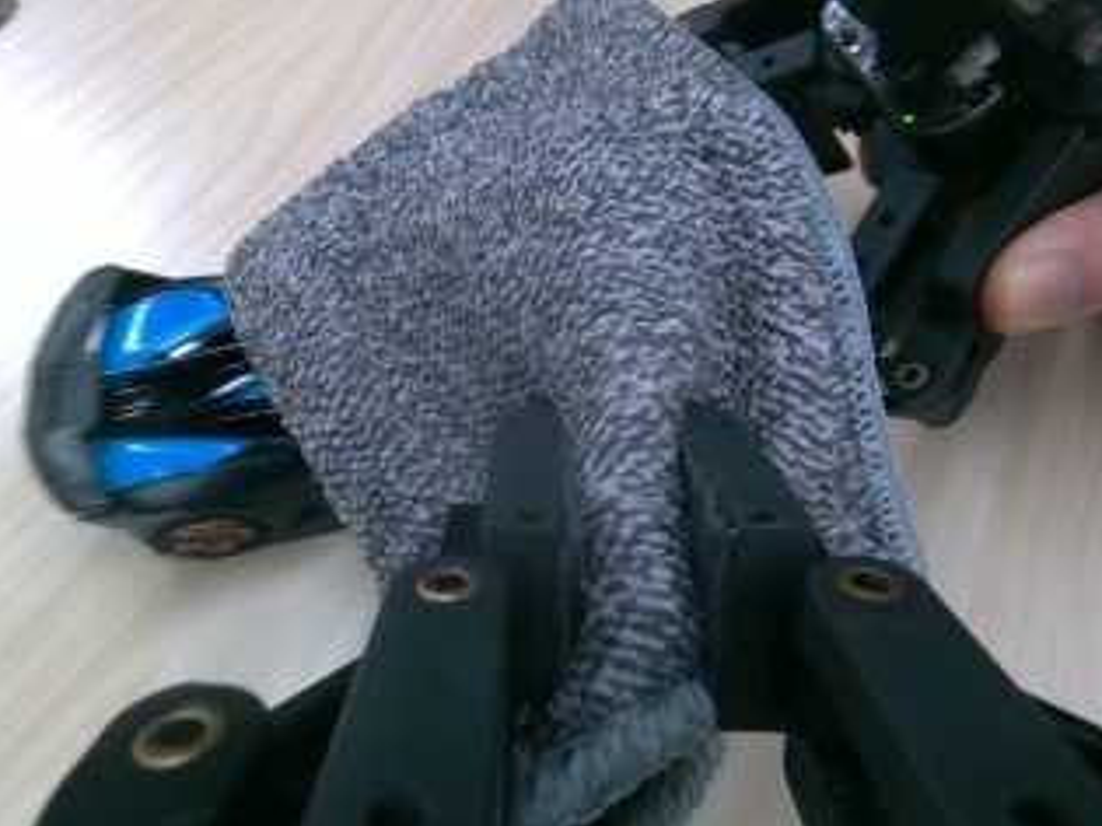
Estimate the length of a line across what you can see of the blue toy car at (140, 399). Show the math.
True size: about 7.2 cm
Edge pixels: (81, 280), (216, 553)
Size in the image = sqrt((216 - 81)^2 + (553 - 280)^2) = 305 px
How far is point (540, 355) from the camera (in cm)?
10.2
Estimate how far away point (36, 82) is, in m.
0.275
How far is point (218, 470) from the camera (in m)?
0.159
